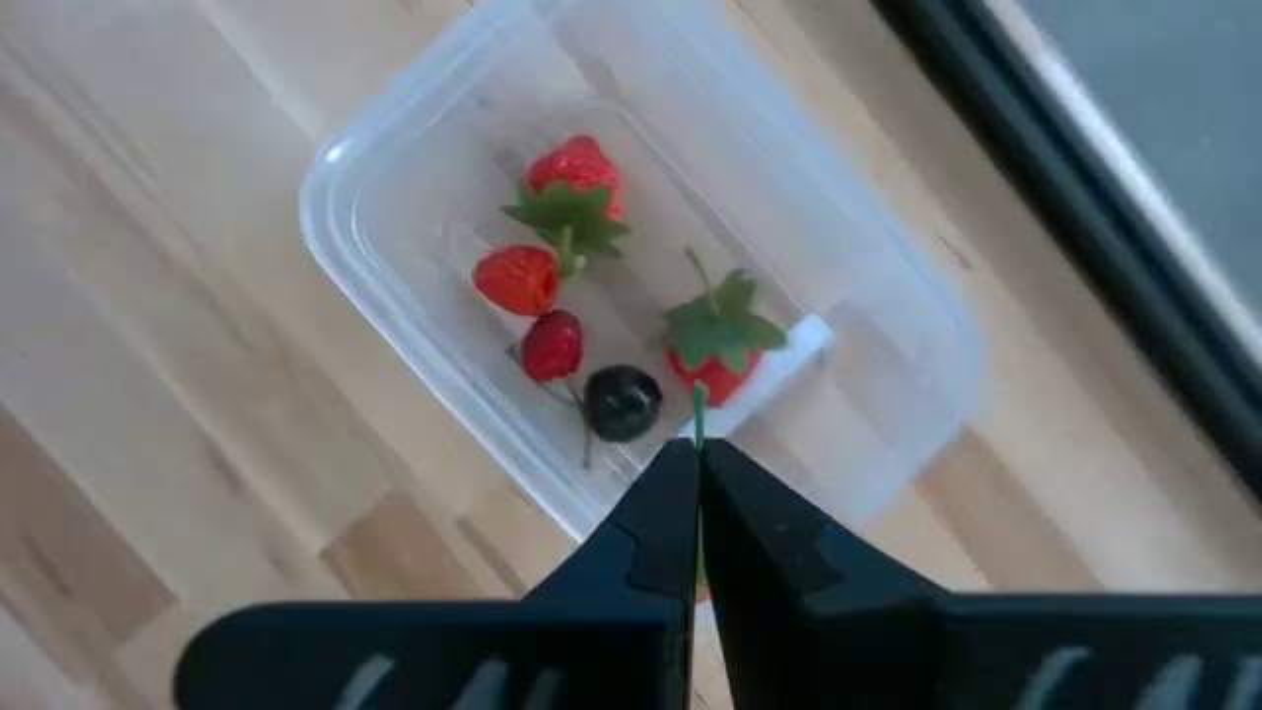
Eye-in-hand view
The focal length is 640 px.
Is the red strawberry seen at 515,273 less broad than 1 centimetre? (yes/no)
No
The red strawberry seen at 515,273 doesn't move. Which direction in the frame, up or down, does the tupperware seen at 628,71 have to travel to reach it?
down
